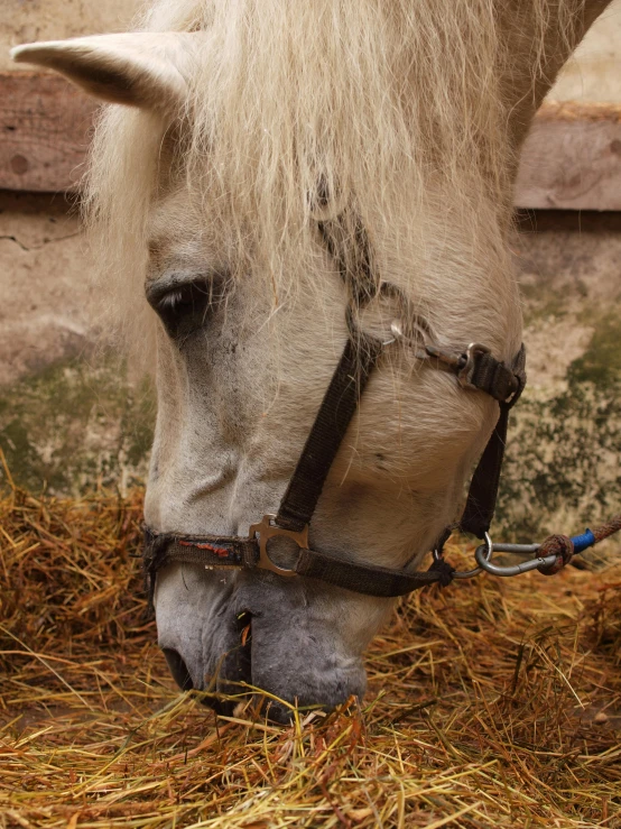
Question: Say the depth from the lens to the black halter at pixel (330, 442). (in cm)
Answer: 96.0 cm

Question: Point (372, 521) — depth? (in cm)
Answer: 101.5 cm

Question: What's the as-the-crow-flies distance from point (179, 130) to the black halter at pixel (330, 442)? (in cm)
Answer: 28.1 cm

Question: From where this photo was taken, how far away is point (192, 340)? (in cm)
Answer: 101.3 cm

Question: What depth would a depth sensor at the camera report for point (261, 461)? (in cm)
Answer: 98.9 cm

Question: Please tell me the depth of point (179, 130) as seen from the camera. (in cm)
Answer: 98.6 cm

